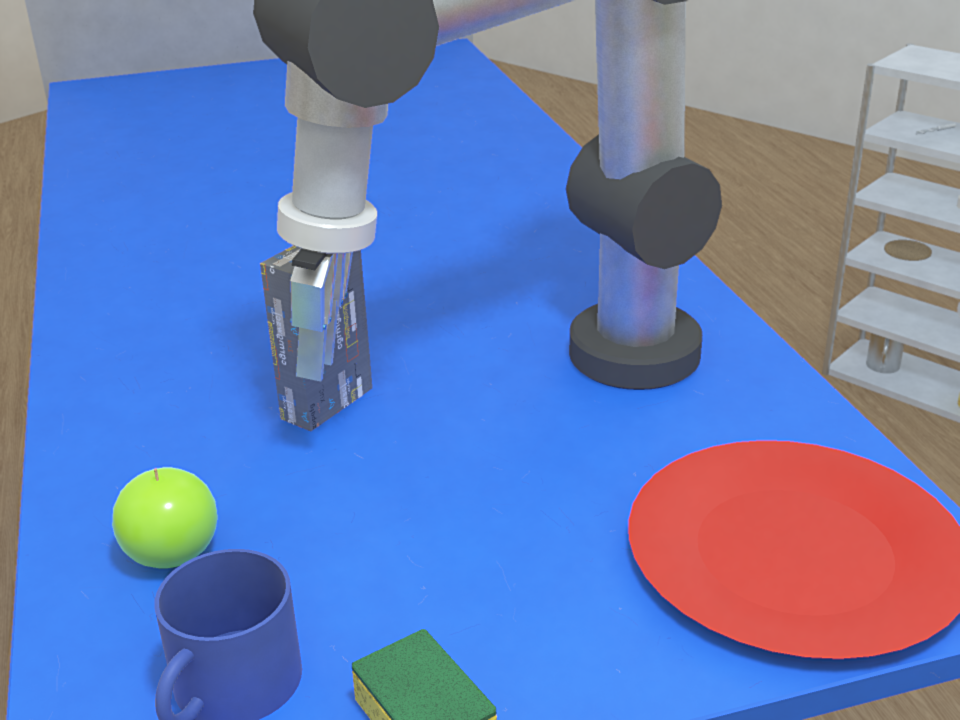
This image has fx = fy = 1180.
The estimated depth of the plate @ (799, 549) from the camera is 37.0 inches.
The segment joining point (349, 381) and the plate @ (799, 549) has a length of 17.6 inches.
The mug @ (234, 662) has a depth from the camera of 30.5 inches.
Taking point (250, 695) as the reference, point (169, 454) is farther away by 11.3 inches.
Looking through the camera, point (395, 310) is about 51.5 inches away.
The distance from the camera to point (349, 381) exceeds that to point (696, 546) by 7.4 inches.
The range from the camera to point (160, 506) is 35.6 inches.
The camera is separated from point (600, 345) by 45.8 inches.
